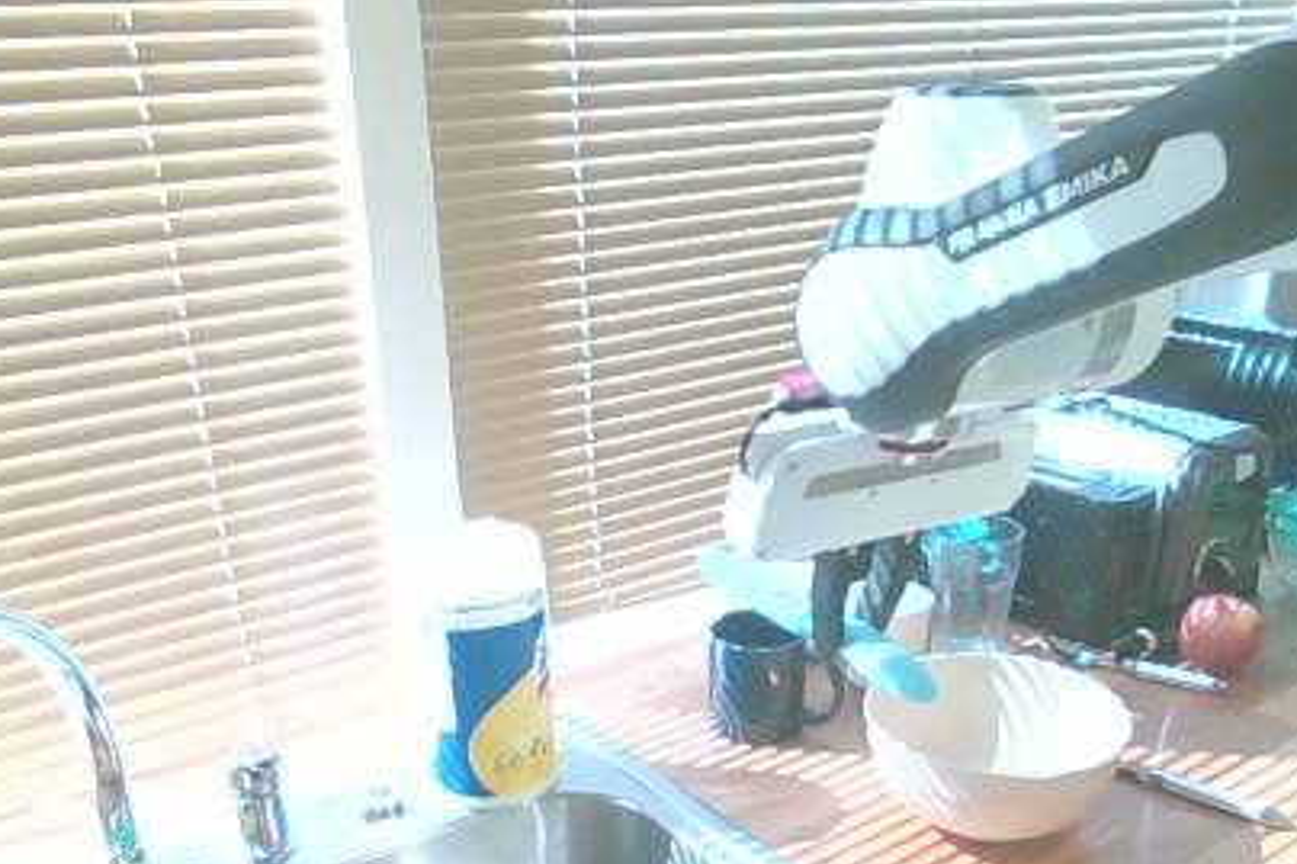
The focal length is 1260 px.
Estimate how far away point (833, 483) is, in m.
0.72
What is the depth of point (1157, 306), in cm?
57.0
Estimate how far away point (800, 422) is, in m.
0.70
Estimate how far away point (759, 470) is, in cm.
71.2
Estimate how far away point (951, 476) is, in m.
0.75
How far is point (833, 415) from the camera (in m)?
0.71
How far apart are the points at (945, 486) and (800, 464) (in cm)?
10.9
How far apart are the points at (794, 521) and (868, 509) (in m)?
0.05
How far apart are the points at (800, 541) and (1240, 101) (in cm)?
36.3
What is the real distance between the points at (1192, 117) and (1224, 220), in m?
0.04
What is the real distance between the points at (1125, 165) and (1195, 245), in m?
0.04
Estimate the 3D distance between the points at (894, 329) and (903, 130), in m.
0.15
